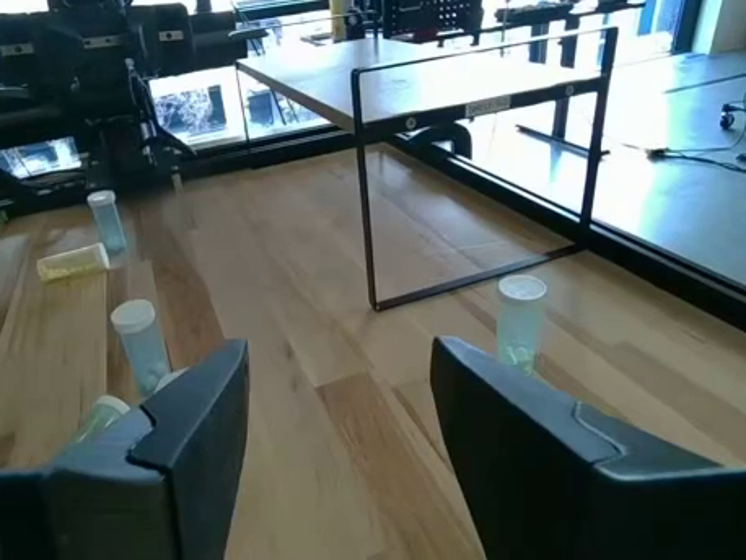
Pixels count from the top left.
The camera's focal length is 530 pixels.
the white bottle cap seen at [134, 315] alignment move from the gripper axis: left: 11.5 cm, then down: 8.9 cm
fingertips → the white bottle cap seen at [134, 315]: 25.1 cm
